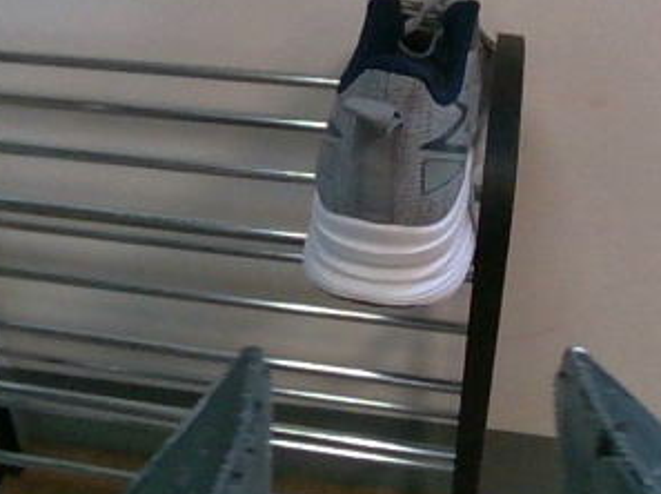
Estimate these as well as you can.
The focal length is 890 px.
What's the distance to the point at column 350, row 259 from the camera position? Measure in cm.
40.0

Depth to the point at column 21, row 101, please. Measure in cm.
70.4

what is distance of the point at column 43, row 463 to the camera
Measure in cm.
99.4

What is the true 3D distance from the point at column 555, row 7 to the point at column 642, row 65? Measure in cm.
7.7

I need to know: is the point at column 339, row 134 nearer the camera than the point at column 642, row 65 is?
Yes.

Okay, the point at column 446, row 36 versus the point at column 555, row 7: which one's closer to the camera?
point at column 446, row 36

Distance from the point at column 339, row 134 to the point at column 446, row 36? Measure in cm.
9.9

